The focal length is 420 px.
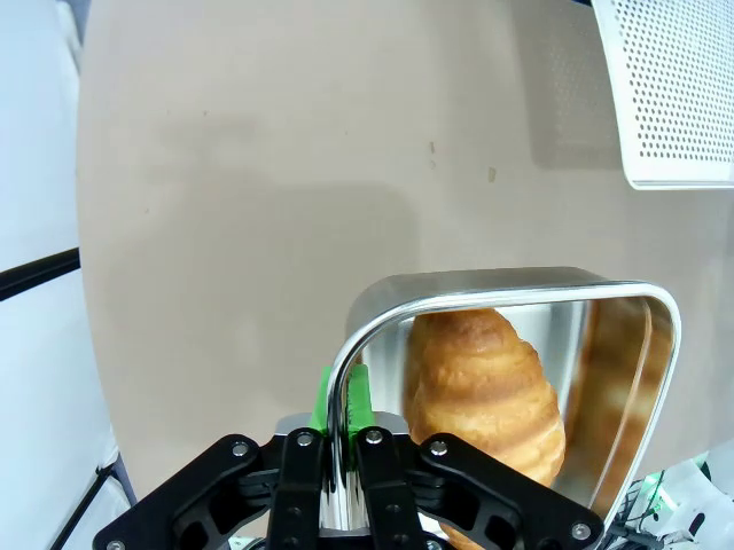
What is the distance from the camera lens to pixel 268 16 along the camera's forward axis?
0.290 meters

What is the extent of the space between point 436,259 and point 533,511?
28.7cm

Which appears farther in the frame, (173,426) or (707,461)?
(707,461)

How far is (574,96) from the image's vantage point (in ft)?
1.099

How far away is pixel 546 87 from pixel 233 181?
29.1 centimetres

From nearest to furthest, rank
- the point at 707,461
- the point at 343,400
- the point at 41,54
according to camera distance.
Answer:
the point at 343,400 → the point at 707,461 → the point at 41,54

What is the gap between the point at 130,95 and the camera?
0.950ft

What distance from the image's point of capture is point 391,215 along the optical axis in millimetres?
343

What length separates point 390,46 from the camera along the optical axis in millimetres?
308

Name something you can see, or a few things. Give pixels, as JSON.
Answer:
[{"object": "golden croissant-shaped bread", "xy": [481, 386]}]

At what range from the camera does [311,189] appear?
1.082 ft

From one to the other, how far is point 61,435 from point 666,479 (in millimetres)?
1357

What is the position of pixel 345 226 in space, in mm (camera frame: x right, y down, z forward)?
(-17, -45, 340)

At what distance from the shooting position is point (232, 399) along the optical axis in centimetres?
36.5

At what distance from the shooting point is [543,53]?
0.322m

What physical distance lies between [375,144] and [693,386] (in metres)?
0.537

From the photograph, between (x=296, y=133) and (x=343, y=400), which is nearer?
(x=343, y=400)

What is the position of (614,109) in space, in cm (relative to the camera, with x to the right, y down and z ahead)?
(24.8, -17.2, 34.2)
